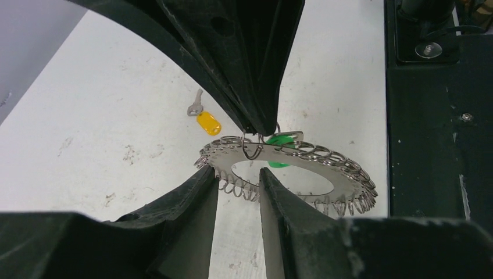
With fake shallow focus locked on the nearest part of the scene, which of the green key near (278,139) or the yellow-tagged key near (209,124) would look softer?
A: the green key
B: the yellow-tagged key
B
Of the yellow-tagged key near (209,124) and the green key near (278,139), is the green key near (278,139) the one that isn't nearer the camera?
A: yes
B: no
B
